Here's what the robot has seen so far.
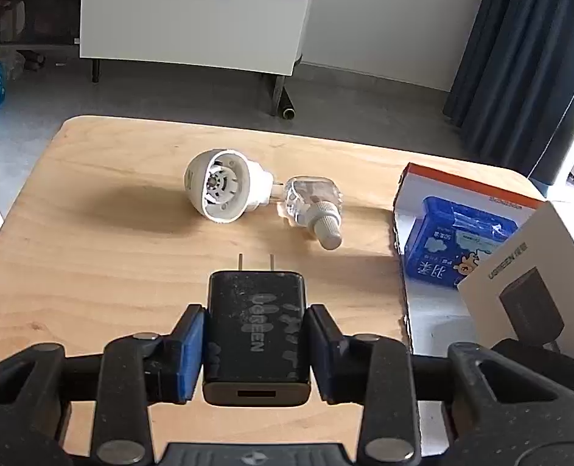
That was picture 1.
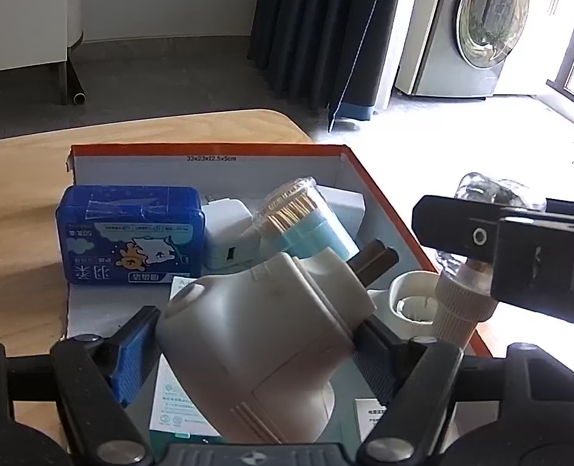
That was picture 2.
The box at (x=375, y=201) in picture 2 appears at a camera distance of 33.6 cm.
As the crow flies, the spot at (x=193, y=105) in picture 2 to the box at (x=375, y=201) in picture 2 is 110.0 cm.
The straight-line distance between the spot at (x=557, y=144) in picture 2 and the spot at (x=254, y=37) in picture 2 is 142.2 cm.
